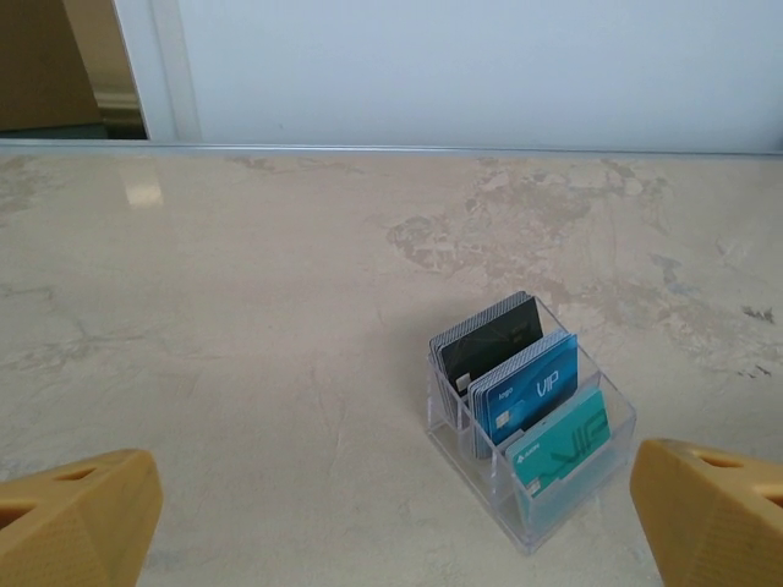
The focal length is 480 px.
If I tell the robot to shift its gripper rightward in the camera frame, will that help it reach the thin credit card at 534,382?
yes

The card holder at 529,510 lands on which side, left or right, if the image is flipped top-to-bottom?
right

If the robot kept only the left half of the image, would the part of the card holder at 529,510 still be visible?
no

